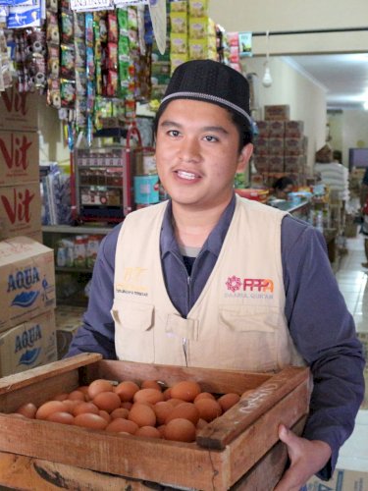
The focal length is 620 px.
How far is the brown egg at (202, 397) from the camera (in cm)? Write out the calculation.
Opposite edges: (193, 400), (215, 397)
Real size ~ 4.5 cm
Size in the image = sqrt((215 - 193)**2 + (400 - 397)**2) = 22 px
Distance = focal length * real size / size in the image = 620 * 4.5 / 22 = 126.8 cm
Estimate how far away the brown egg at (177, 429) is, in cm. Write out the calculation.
Opposite edges: (163, 430), (196, 430)
Real size ~ 6.0 cm
Size in the image = 196 - 163 = 33 px
Distance = focal length * real size / size in the image = 620 * 6.0 / 33 = 112.7 cm
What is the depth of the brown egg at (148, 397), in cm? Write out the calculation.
Opposite edges: (134, 395), (164, 398)
Real size ~ 6.3 cm
Size in the image = sqrt((164 - 134)**2 + (398 - 395)**2) = 30 px
Distance = focal length * real size / size in the image = 620 * 6.3 / 30 = 130.2 cm
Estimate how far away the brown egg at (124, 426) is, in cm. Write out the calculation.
Opposite edges: (108, 424), (138, 428)
Real size ~ 5.6 cm
Size in the image = sqrt((138 - 108)**2 + (428 - 424)**2) = 30 px
Distance = focal length * real size / size in the image = 620 * 5.6 / 30 = 115.7 cm
